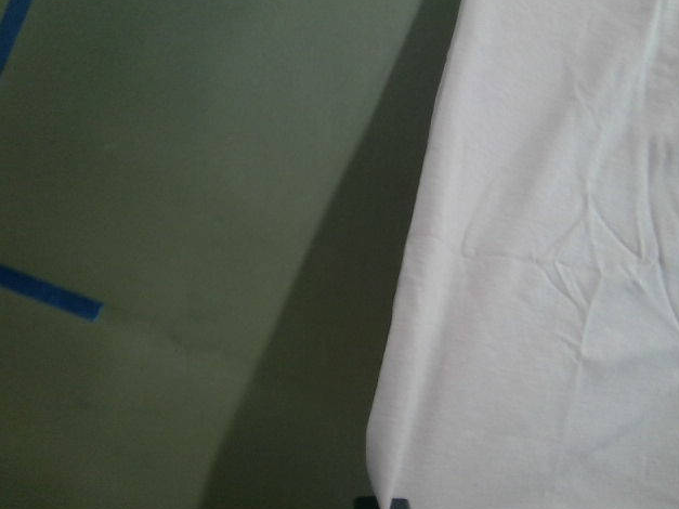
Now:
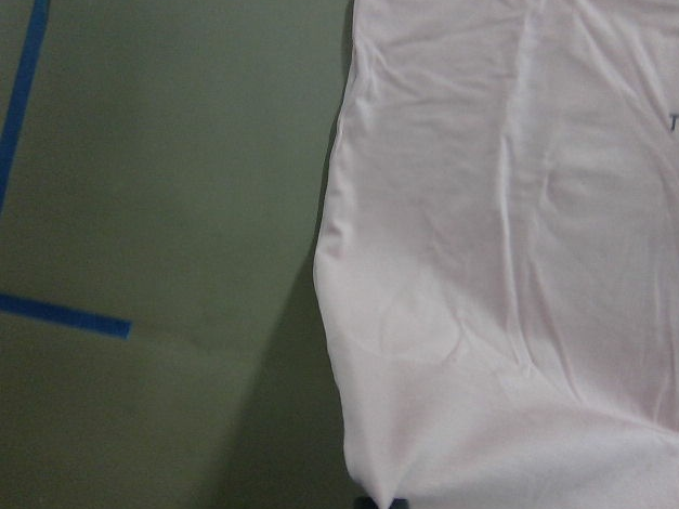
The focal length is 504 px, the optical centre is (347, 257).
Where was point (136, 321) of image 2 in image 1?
[109, 304]
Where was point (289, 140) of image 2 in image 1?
[321, 121]
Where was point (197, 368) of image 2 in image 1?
[171, 371]
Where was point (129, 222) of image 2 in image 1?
[119, 187]
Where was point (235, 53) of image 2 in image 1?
[275, 10]
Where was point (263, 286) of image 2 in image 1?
[263, 287]
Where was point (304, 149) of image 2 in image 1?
[337, 135]
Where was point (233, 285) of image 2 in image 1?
[228, 280]
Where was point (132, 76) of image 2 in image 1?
[150, 17]
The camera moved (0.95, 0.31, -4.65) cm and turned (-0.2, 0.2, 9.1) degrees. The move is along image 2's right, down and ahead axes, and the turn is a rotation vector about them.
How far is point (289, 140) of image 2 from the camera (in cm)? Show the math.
In image 1: (321, 121)
Lens distortion: small
Corrected for the turn = (321, 121) rotated by (0.2, -0.2, -9.1) degrees = (298, 125)
Shift in y = 125 − 140 = -15 px
Pixels from centre = 125 − 257 = -132 px
Depth = (focal length × move down − pixels from centre × move ahead) / shift = (504 × 0.31 − (-132) × (-4.65)) / (-15) = (156.24 − 613.8) / (-15) = -457.56 / (-15) = 30.5 cm
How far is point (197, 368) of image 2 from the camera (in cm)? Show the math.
In image 1: (171, 371)
Lens distortion: small
Corrected for the turn = (171, 371) rotated by (0.2, -0.2, -9.1) degrees = (189, 396)
Shift in y = 396 − 368 = 28 px
Pixels from centre = 396 − 257 = 139 px
Depth = (focal length × move down − pixels from centre × move ahead) / shift = (504 × 0.31 − 139 × (-4.65)) / 28 = (156.24 − (-646.35)) / 28 = 802.59 / 28 = 28.7 cm
